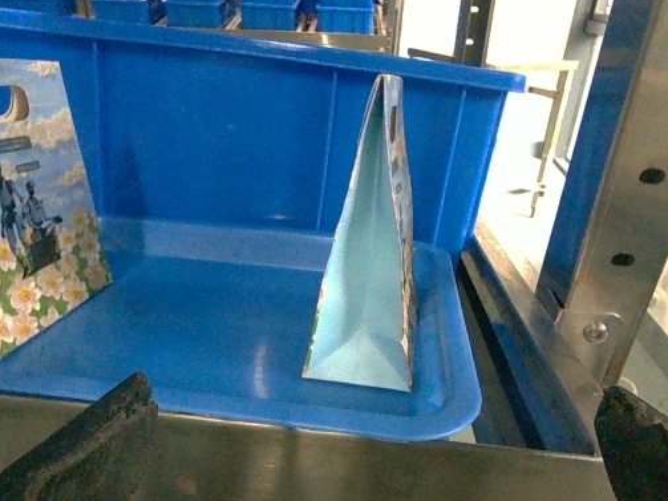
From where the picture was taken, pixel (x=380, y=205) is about 26.3 centimeters away.
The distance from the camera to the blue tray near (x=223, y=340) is 32.4 centimeters.
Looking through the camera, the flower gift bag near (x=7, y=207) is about 30.2 centimeters away.
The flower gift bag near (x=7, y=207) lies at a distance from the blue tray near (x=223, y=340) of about 14.5 centimeters.
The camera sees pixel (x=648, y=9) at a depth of 25.4 centimeters.
